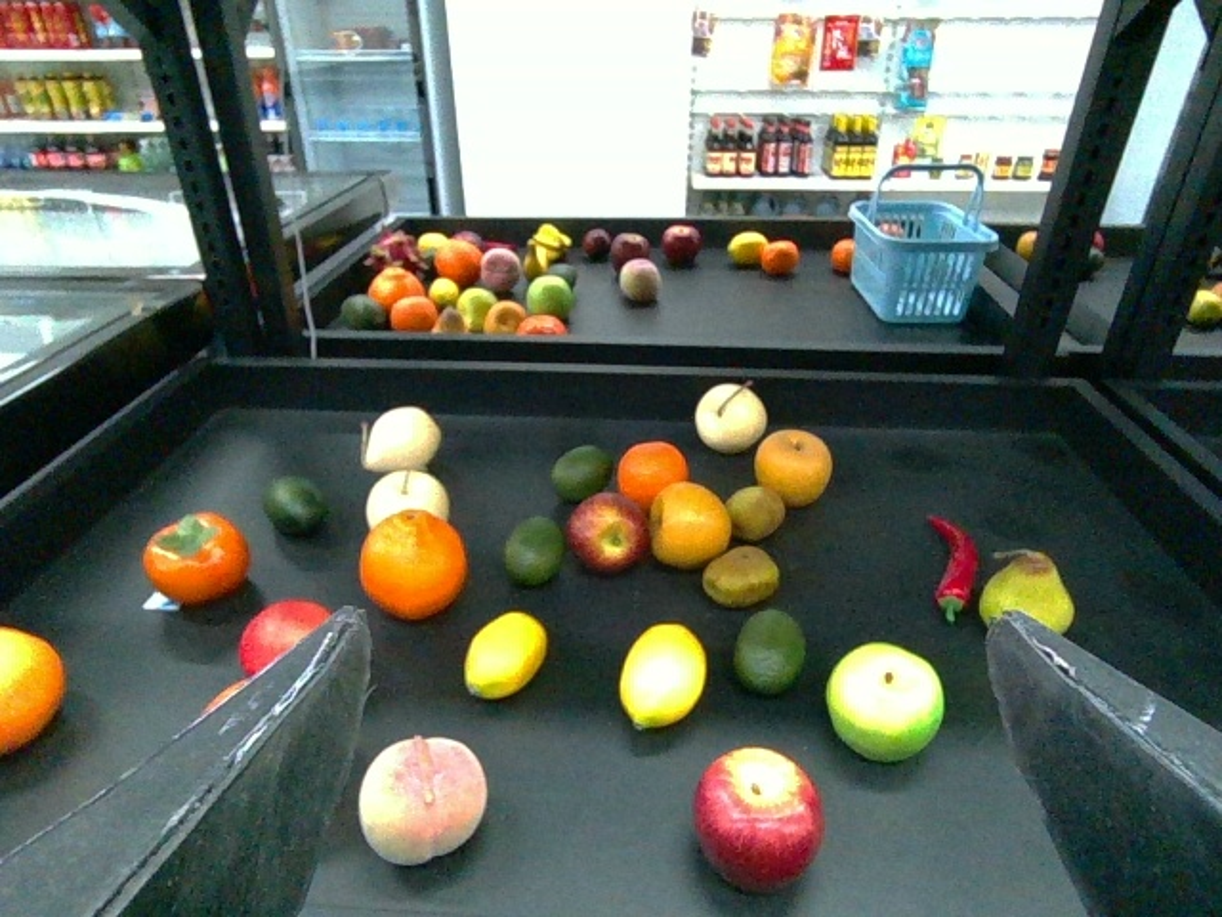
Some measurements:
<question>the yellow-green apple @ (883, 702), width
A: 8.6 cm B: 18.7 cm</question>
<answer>A</answer>
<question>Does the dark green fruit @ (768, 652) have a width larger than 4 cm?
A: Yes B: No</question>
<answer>A</answer>
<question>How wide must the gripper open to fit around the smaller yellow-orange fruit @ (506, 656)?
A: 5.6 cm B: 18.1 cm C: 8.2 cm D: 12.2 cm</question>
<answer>C</answer>
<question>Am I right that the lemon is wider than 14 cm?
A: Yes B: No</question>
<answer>B</answer>
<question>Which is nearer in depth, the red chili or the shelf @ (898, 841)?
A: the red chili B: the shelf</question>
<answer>B</answer>
